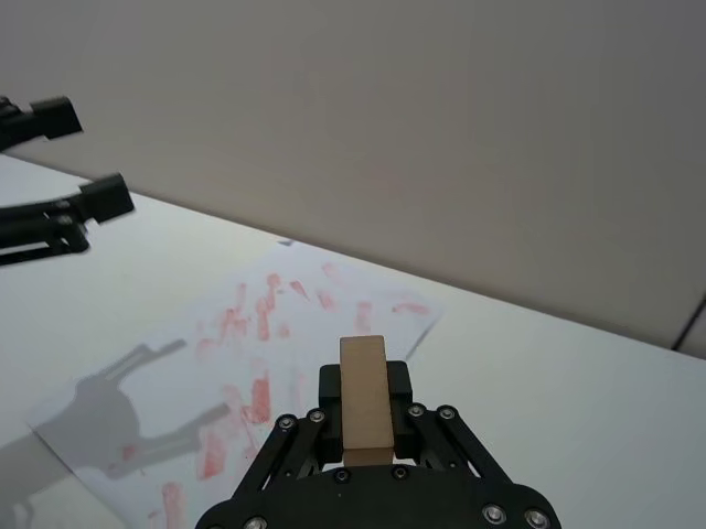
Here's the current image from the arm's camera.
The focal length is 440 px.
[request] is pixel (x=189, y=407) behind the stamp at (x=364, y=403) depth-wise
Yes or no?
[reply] Yes
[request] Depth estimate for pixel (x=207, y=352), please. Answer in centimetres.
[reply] Roughly 37.5 cm
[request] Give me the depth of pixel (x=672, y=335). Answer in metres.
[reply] Roughly 0.375 m
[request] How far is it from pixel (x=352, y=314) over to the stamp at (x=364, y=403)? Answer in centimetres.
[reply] Roughly 26.3 cm
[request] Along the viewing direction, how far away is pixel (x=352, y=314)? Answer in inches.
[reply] Roughly 16.3 in
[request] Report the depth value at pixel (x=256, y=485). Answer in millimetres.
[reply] Roughly 115 mm
